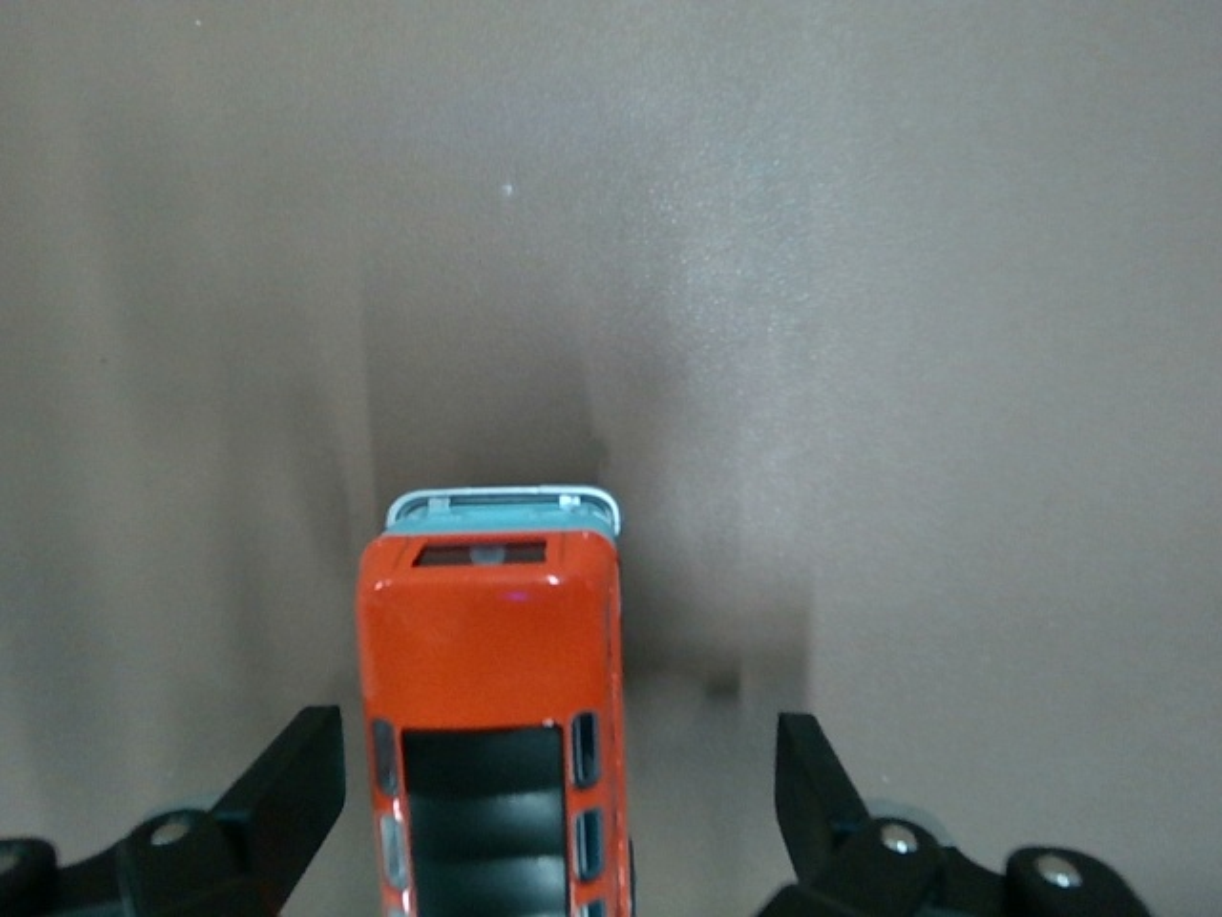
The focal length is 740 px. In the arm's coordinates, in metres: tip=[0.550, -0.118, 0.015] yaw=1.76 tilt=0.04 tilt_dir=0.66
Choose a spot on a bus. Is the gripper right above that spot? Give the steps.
Bus: pixel (499, 734)
Where the gripper would land: (567, 730)
Offset right in the image ≈ -0.009 m
Offset up in the image ≈ 0.020 m
Image right, in the arm's axes = (cos(yaw), sin(yaw)) = (cos(1.76), sin(1.76)) = (-0.188, 0.982)
Image up, in the arm's axes = (-sin(yaw), cos(yaw)) = (-0.982, -0.188)
Move = offset right × image right + offset up × image up = -0.009 × (-0.188, 0.982) + 0.020 × (-0.982, -0.188) = (-0.018, -0.013) m
New position = tip + move = (0.550, -0.118) + (-0.018, -0.013) = (0.532, -0.131) m
Distance to move = √((-0.018)² + (-0.013)²) = 0.022 m
Lined up (within 0.02 m)? 0.022 ≥ 0.02, so no
